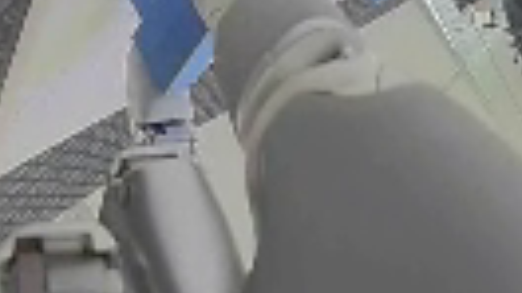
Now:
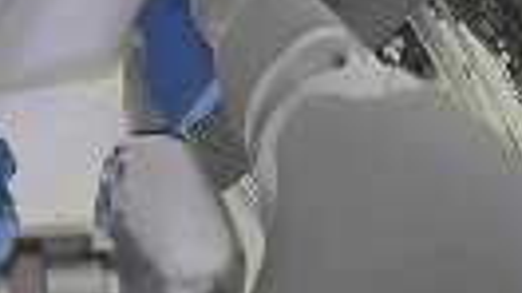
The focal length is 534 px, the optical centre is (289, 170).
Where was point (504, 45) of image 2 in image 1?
out of view
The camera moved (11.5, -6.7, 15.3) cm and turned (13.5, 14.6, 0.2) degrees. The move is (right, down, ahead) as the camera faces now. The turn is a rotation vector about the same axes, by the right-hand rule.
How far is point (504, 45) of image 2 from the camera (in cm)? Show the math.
Match in image 1: out of view, so can't triangulate
Estimated depth ≈ 69.7 cm
